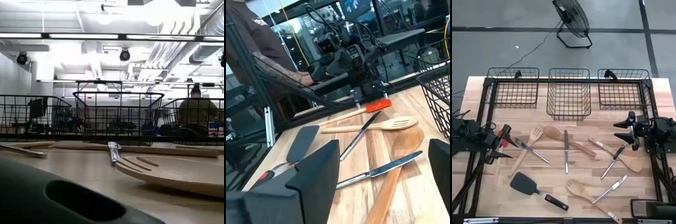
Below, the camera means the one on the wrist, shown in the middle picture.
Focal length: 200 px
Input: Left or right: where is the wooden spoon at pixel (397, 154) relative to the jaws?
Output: right
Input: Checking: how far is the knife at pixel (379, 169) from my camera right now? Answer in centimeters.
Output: 35.5 centimeters
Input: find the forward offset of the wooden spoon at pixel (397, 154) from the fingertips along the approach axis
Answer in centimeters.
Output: 23.8 centimeters
